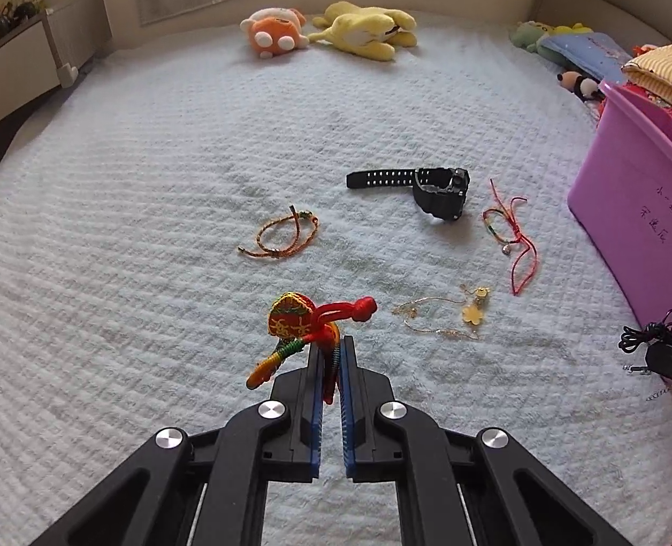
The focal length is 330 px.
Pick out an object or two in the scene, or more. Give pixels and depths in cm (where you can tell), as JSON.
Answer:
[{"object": "bed", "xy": [117, 238], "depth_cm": 30.2}, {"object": "red charm bracelet", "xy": [302, 324]}]

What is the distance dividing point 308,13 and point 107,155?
2.861 feet

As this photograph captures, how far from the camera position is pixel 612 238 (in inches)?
11.52

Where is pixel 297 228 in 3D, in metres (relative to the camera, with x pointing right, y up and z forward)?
(-0.036, 0.042, 0.309)

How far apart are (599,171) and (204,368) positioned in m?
0.471

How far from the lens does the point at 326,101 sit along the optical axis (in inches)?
17.96

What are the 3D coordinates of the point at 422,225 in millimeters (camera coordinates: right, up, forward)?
(89, 48, 326)

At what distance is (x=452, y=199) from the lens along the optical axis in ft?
1.007

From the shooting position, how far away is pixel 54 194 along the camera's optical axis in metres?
0.337

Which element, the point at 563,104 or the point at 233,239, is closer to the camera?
the point at 233,239

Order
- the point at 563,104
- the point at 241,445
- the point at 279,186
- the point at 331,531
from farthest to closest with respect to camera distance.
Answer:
the point at 563,104
the point at 279,186
the point at 331,531
the point at 241,445

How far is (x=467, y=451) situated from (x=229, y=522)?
5.4 cm

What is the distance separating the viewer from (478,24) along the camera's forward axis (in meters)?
0.912

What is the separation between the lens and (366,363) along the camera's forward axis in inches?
9.68

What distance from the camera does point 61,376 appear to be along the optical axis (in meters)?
0.215

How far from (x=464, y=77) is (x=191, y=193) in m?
0.598

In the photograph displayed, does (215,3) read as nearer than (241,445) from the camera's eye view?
No

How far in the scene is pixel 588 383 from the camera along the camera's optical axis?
9.06 inches
